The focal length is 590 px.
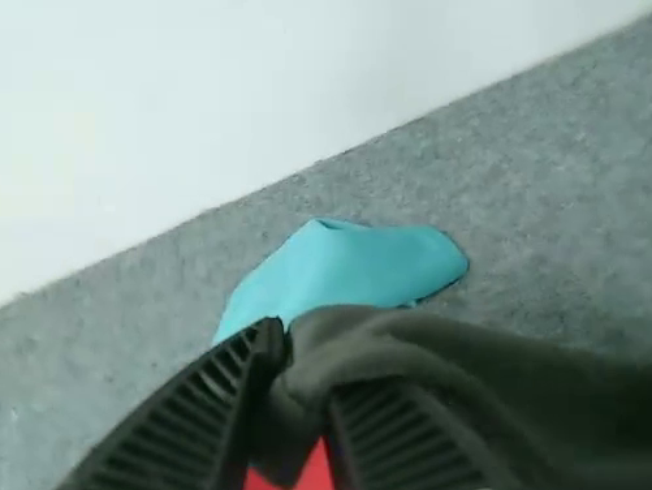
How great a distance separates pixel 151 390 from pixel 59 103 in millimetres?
214

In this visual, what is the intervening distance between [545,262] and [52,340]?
15.21 inches

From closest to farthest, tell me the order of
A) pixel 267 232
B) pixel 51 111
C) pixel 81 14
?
pixel 81 14 → pixel 51 111 → pixel 267 232

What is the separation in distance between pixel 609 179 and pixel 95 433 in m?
0.398

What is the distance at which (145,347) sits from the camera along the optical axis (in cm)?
44.9

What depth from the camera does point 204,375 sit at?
0.109 meters

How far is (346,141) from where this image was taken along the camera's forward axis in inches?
19.56

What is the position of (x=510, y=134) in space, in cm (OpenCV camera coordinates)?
(14.1, -8.4, 44.8)

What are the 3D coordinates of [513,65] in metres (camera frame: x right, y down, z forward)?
(0.153, -0.146, 0.480)

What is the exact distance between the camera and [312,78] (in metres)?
0.450

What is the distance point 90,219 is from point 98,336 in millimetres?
98

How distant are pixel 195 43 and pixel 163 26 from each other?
0.080ft

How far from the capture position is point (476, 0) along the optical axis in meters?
0.435

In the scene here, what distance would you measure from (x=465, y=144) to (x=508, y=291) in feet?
0.441

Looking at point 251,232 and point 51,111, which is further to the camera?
point 251,232

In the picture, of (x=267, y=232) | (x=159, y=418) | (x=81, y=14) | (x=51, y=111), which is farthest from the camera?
(x=267, y=232)

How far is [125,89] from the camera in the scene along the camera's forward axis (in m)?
0.419

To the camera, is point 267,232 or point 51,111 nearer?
point 51,111

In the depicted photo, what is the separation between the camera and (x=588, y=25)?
1.538ft

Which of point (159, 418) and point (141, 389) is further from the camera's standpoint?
point (141, 389)

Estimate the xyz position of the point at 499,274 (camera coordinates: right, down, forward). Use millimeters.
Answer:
(114, 19, 388)

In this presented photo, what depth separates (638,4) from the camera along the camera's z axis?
0.465 m

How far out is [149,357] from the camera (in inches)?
17.41
